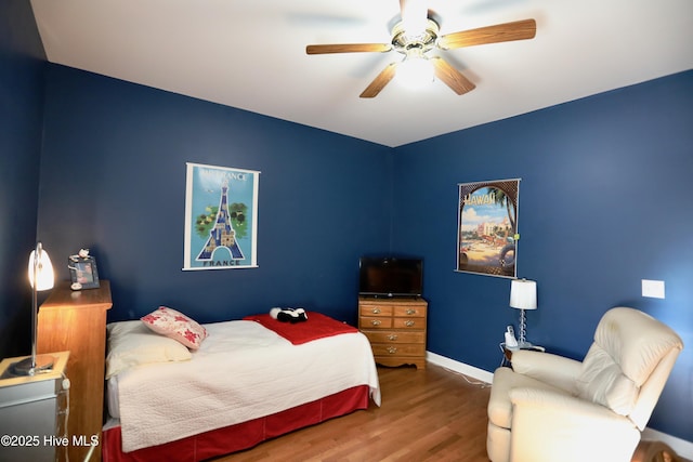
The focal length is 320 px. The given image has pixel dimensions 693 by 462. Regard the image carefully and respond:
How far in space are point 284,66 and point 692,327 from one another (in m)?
3.38

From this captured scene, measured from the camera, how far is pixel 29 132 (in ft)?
6.63

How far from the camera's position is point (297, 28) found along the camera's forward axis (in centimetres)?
191

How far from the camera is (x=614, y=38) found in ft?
6.27

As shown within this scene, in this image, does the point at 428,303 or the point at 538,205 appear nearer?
the point at 538,205

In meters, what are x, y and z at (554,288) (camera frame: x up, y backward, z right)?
(-0.51, -2.88, 1.87)

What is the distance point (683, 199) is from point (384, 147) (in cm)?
298

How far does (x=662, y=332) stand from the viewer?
1.73m

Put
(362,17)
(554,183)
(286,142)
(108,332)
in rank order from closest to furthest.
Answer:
(362,17)
(108,332)
(554,183)
(286,142)

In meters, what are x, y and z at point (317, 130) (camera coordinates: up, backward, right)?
(1.18, -3.77, -0.34)

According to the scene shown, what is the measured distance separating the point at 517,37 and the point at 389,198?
2981 millimetres

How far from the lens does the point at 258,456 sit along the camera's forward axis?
2170 millimetres

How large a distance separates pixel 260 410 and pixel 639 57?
11.4 feet

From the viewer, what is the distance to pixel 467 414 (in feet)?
8.90

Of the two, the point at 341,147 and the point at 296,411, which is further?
the point at 341,147

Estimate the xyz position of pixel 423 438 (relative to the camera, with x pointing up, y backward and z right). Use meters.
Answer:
(-1.54, -2.38, 0.57)

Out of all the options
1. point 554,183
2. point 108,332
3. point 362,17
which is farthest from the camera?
point 554,183

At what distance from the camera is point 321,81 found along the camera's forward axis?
256 cm

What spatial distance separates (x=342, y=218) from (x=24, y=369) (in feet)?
9.92

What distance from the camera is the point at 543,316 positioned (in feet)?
9.66

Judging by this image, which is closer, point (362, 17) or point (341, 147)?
point (362, 17)

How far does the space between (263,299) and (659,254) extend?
11.0 ft

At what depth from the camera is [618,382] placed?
1.80 m
